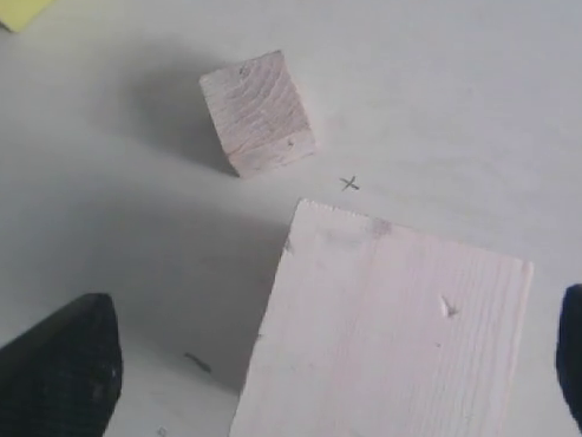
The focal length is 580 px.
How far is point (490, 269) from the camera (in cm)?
19.0
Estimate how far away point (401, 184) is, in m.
0.280
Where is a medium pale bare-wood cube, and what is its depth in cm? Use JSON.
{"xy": [381, 369], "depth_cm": 18.2}
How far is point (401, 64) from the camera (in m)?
0.297
